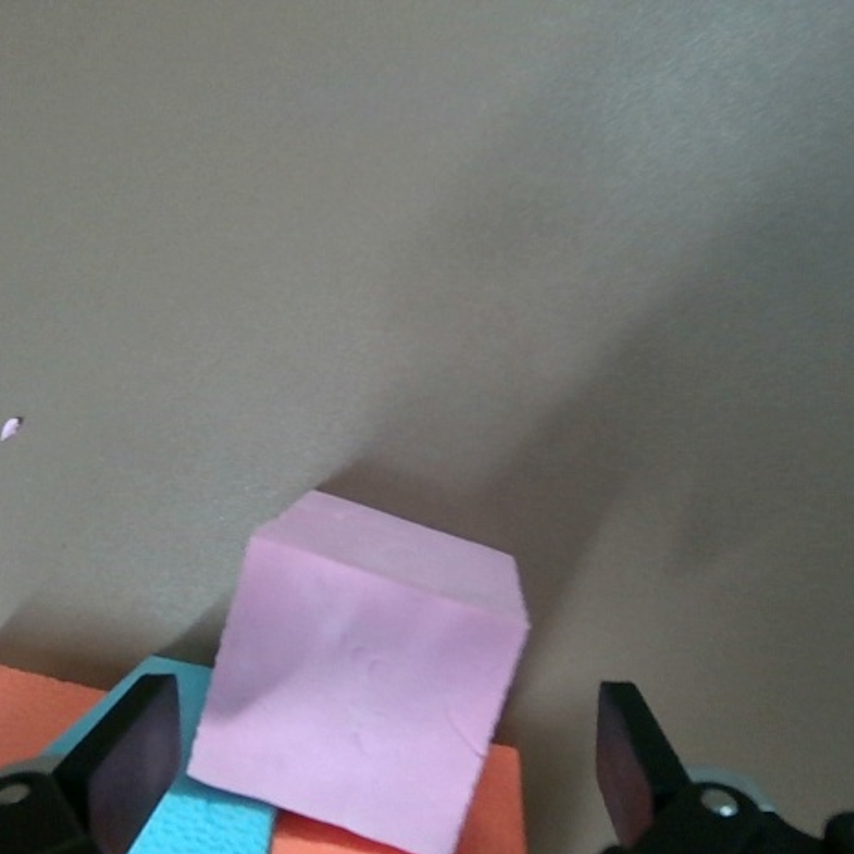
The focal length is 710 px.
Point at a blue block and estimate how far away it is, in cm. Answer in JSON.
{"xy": [199, 809], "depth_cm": 16.3}
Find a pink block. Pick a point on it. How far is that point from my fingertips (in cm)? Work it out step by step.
Where the fingertips would meet: pixel (389, 717), depth ≈ 16.4 cm
Pink block: pixel (364, 687), depth ≈ 15.6 cm
Ahead = object depth − fingertip depth = 15.6 − 16.4 = -0.8 cm
Right of the fingertips ≈ -0.5 cm
Down from the fingertips ≈ -1.0 cm
Straight-line distance = √(ahead² + right² + down²) = √((-0.8)² + (-0.5)² + (-1.0)²) = 1.4 cm
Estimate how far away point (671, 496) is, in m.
0.21
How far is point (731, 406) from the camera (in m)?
0.20
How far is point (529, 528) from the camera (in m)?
0.21
